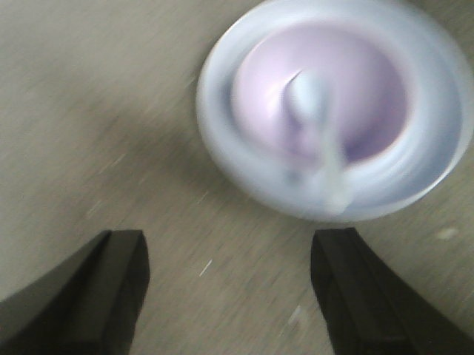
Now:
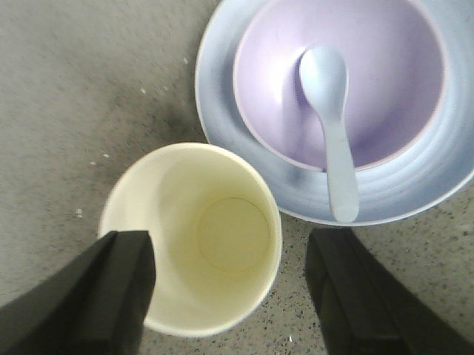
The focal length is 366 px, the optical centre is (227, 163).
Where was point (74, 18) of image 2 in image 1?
[87, 43]
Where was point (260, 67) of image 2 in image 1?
[258, 89]
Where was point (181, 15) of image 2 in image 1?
[186, 43]
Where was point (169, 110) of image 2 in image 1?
[174, 126]
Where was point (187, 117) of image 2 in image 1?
[190, 133]
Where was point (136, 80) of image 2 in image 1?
[144, 99]
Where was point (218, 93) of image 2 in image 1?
[220, 111]
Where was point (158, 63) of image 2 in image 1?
[164, 84]
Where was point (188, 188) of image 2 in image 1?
moved
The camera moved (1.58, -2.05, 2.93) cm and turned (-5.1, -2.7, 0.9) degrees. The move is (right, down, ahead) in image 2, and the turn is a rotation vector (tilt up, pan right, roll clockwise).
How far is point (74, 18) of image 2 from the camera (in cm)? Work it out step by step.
Match in image 1: (87, 43)
Lens distortion: small
Corrected for the turn = (87, 43) rotated by (5.1, 2.7, -0.9) degrees = (100, 10)
Shift in x = 100 - 74 = 26 px
Pixels from centre = 100 - 227 = -127 px
Depth = (focal length * move right - pixels from centre * move ahead) / shift = (366 * 1.58 - (-127) * 2.93) / 26 = (578.28 - (-372.11)) / 26 = 950.39 / 26 = 36.6 cm
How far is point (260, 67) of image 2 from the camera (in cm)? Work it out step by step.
Match in image 1: (258, 89)
Lens distortion: small
Corrected for the turn = (258, 89) rotated by (5.1, 2.7, -0.9) degrees = (275, 53)
Shift in x = 275 - 260 = 15 px
Pixels from centre = 275 - 227 = 48 px
Depth = (focal length * move right - pixels from centre * move ahead) / shift = (366 * 1.58 - 48 * 2.93) / 15 = (578.28 - 140.64) / 15 = 437.64 / 15 = 29.2 cm
